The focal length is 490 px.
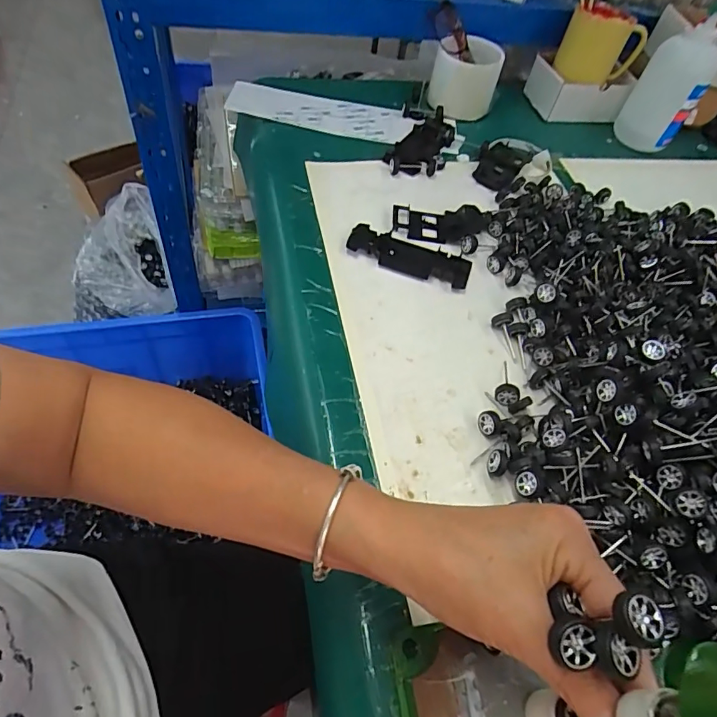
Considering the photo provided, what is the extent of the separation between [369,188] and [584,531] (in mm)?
442

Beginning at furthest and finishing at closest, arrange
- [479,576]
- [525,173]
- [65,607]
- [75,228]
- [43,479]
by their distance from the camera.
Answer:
1. [75,228]
2. [525,173]
3. [65,607]
4. [43,479]
5. [479,576]

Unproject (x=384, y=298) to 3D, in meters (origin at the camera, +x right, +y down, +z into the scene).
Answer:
(0.025, -0.057, 0.471)

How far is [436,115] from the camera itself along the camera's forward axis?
0.66 metres

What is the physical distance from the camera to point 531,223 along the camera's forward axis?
1.771 feet

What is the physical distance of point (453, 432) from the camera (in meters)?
0.40

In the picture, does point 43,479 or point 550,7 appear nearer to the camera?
point 43,479

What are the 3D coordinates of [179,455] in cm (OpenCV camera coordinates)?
(-9.8, 5.3, 27.2)

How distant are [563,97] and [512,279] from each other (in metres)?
0.36

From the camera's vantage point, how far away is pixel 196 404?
0.30 meters

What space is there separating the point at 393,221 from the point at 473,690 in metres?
0.41

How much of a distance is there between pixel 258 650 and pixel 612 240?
1.842 ft

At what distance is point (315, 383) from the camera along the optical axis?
415 millimetres

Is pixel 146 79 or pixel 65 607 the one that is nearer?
pixel 65 607

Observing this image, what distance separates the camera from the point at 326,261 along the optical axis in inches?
19.32

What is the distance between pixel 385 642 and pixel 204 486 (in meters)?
0.15

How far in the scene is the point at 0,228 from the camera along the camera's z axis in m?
1.47

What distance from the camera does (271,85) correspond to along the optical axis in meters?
0.67

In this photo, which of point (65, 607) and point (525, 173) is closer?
point (65, 607)

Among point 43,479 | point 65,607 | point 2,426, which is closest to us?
point 2,426

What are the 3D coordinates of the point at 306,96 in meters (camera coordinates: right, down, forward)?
(-0.069, -0.350, 0.661)

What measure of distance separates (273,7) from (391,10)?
160 millimetres

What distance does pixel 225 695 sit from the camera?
49.9 cm
